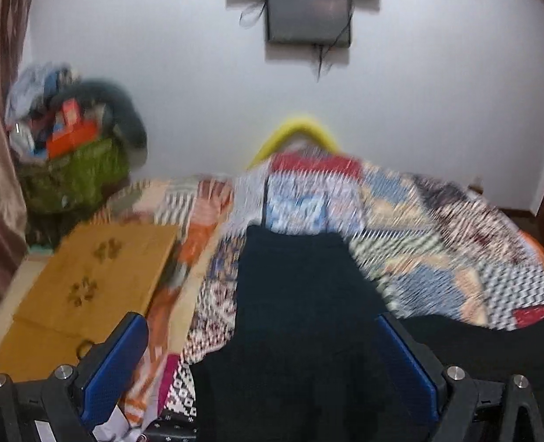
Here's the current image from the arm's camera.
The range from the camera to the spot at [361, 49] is 1108 mm.
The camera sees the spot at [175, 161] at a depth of 1447 mm.
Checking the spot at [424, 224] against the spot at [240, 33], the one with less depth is the spot at [424, 224].
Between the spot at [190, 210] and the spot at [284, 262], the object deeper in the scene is the spot at [190, 210].
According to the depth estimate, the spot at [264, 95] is 1262 mm from the camera.
